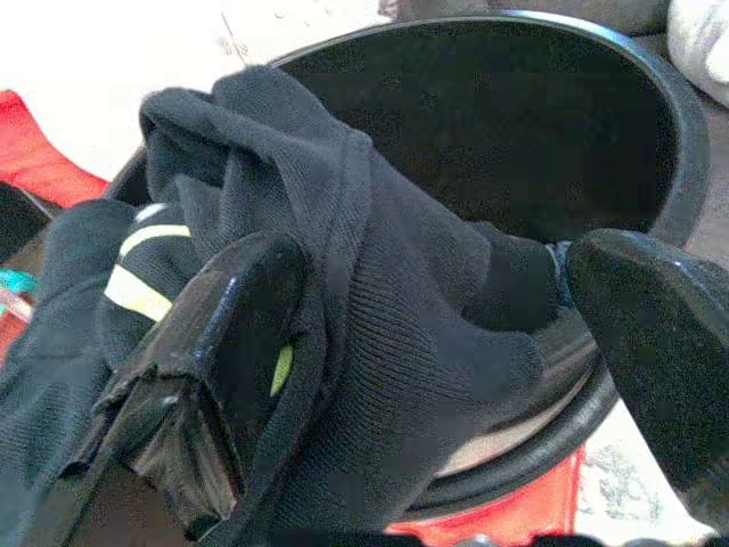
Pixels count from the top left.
Estimate depth: the point at (352, 446).

98 millimeters

At what distance from the camera does the point at (367, 221) appear?

113 millimeters

Given the point at (604, 247) and the point at (714, 291), return the one closer to the camera.

the point at (714, 291)

